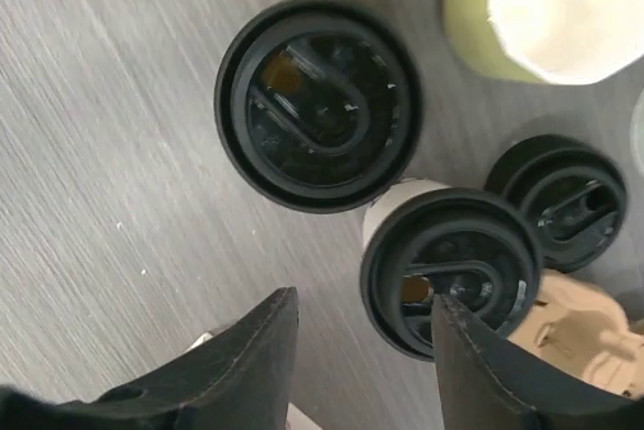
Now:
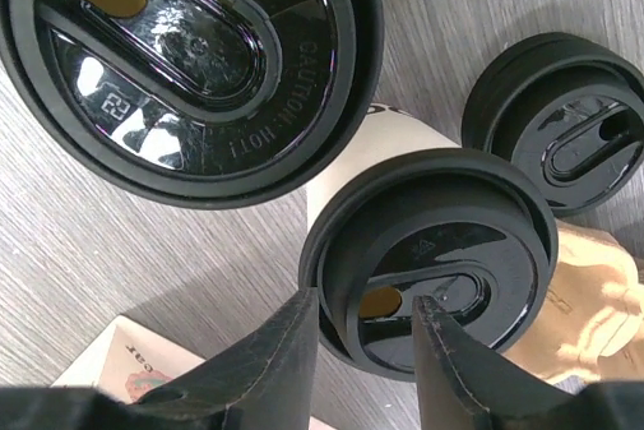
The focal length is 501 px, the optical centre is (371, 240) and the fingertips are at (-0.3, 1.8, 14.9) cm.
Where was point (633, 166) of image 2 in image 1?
[614, 231]
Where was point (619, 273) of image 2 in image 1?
[611, 320]
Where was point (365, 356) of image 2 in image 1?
[406, 329]
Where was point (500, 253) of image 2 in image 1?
[497, 256]
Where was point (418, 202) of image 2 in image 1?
[443, 216]
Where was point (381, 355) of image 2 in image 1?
[412, 331]
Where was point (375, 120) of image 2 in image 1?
[417, 182]
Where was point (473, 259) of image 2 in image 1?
[480, 259]
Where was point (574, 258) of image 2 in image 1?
[571, 303]
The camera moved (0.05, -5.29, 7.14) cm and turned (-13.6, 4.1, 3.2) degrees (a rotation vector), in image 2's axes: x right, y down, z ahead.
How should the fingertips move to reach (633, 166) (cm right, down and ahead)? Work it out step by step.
In image 1: (614, 231)
Lens distortion: small
With the camera's turn undone = (614, 231) rotated by (13.6, -4.1, -3.2) degrees = (575, 99)
Disparity in y = 99 - 166 = -67 px
Pixels from centre = 99 - 240 = -141 px
Depth = (focal length * move down - pixels from centre * move ahead) / disparity = (501 * (-5.29) - (-141) * 7.14) / (-67) = (-2650.29 - (-1006.74)) / (-67) = -1643.55 / (-67) = 24.5 cm
Right of the camera = (x - centre x) * depth / focal length = (633 - 371) * 24.5 / 501 = 12.8 cm
Down from the camera = (y - centre y) * depth / focal length = (166 - 240) * 24.5 / 501 = -3.6 cm
From the fingertips = (right, down, depth) - fingertips = (12.8, -3.6, 24.5) - (-0.3, 1.8, 14.9) = (13.1, -5.4, 9.6) cm
Between the fingers? no
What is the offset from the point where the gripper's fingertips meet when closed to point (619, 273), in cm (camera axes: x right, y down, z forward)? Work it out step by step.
In image 1: (611, 320)
Lens distortion: small
With the camera's turn undone = (611, 320) rotated by (13.6, -4.1, -3.2) degrees = (568, 188)
Disparity in y = 188 - 273 = -85 px
Pixels from centre = 188 - 240 = -52 px
Depth = (focal length * move down - pixels from centre * move ahead) / disparity = (501 * (-5.29) - (-52) * 7.14) / (-85) = (-2650.29 - (-371.28)) / (-85) = -2279.01 / (-85) = 26.8 cm
Right of the camera = (x - centre x) * depth / focal length = (619 - 371) * 26.8 / 501 = 13.3 cm
Down from the camera = (y - centre y) * depth / focal length = (273 - 240) * 26.8 / 501 = 1.8 cm
From the fingertips = (right, down, depth) - fingertips = (13.3, 1.8, 26.8) - (-0.3, 1.8, 14.9) = (13.6, 0.0, 11.9) cm
Between the fingers? no
